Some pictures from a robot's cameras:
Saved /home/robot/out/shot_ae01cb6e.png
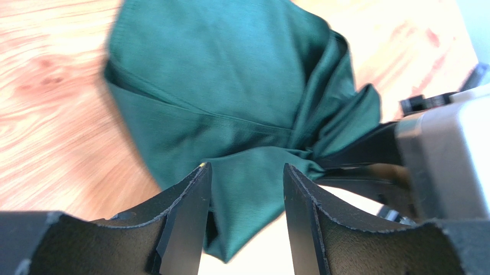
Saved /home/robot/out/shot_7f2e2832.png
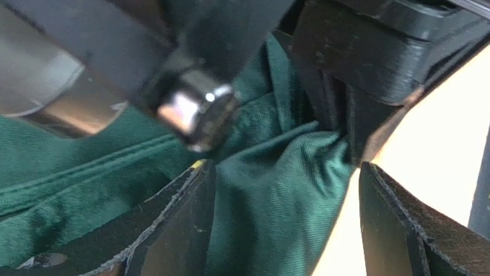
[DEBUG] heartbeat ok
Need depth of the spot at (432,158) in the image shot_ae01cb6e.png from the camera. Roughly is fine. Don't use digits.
eight centimetres
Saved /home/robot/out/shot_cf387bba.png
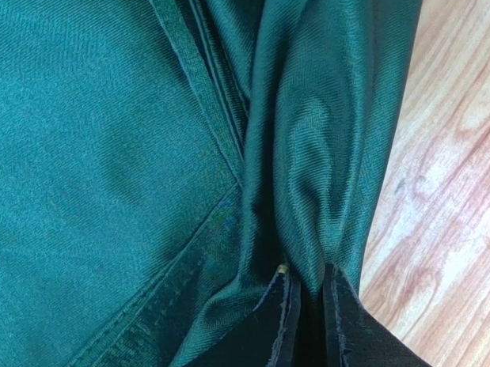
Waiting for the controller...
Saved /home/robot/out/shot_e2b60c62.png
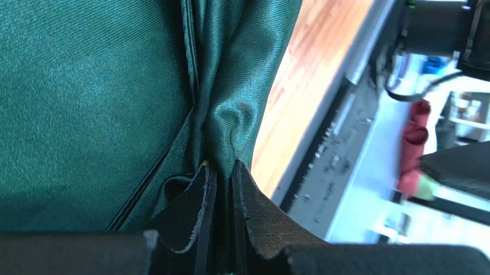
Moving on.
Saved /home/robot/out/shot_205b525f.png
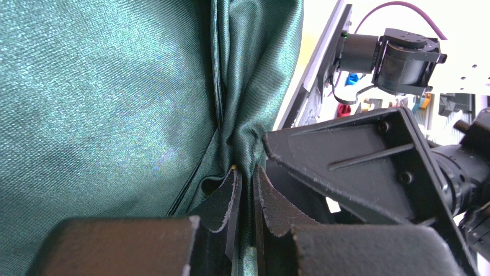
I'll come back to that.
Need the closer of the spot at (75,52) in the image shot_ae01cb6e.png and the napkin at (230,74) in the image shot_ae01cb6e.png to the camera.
the spot at (75,52) in the image shot_ae01cb6e.png
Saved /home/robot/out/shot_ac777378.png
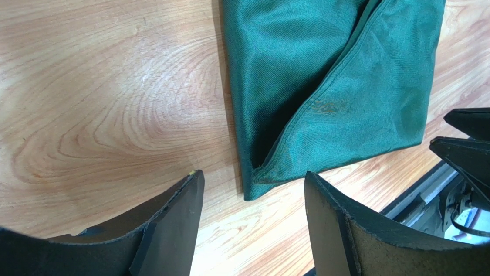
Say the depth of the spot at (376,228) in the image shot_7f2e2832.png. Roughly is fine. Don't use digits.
eleven centimetres
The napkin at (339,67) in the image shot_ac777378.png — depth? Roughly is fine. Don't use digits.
nineteen centimetres
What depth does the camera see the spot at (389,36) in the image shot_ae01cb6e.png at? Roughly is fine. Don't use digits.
thirty-six centimetres
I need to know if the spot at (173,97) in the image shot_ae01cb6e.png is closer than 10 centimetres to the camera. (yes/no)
no
